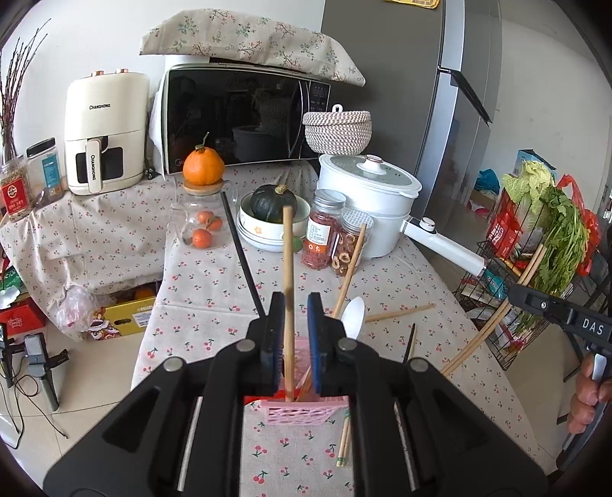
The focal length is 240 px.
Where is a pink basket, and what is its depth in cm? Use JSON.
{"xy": [309, 413], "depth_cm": 18.3}
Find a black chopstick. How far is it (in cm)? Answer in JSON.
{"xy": [247, 278], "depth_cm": 18.8}
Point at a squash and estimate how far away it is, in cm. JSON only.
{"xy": [268, 199], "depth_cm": 45.8}
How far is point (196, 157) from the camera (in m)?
0.38
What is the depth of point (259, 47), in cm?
38.6
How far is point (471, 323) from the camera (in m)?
0.36
